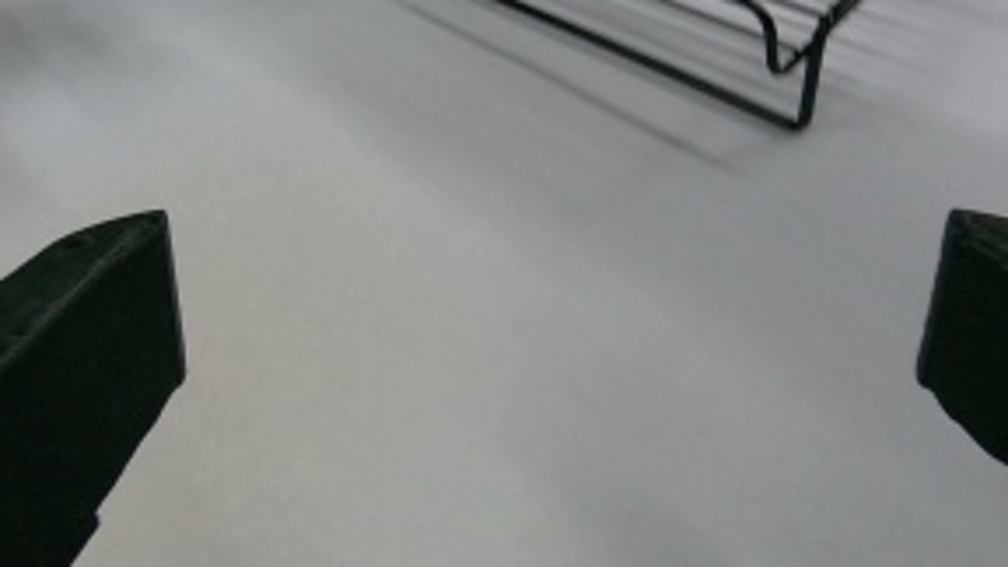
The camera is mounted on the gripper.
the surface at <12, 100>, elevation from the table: 0 centimeters
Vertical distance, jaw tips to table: 9 centimeters
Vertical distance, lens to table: 18 centimeters
